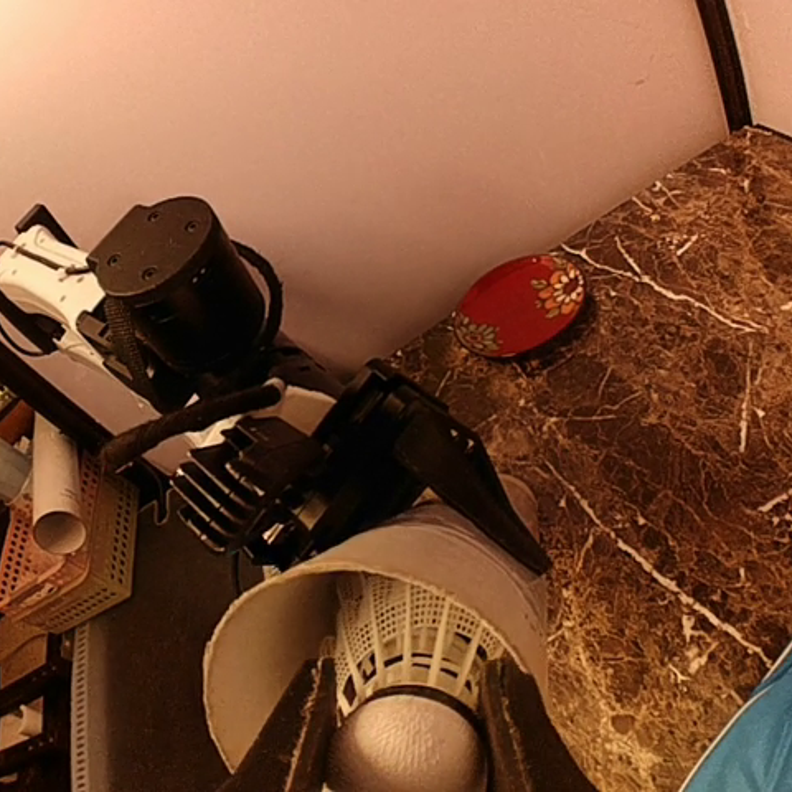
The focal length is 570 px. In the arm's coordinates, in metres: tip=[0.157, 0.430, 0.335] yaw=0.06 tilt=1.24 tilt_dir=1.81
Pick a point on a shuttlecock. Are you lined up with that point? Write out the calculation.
Shuttlecock: pixel (405, 647)
Going straight down, the gripper lands at: (628, 766)
Offset right in the picture ≈ 0.001 m
Offset up in the picture ≈ 0.006 m
Picture right, in the arm's axes = (cos(yaw), sin(yaw)) = (cos(0.06), sin(0.06)) = (0.998, 0.060)
Picture up, in the arm's axes = (-sin(yaw), cos(yaw)) = (-0.060, 0.998)
Move = offset right · picture right + offset up · picture up = 0.001 · (0.998, 0.060) + 0.006 · (-0.060, 0.998) = (0.001, 0.006) m
Target = tip + move = (0.157, 0.430) + (0.001, 0.006) = (0.158, 0.436) m
Distance to move = √(0.001² + 0.006²) = 0.006 m
Lined up (within 0.02 m)? 0.006 < 0.02, so yes
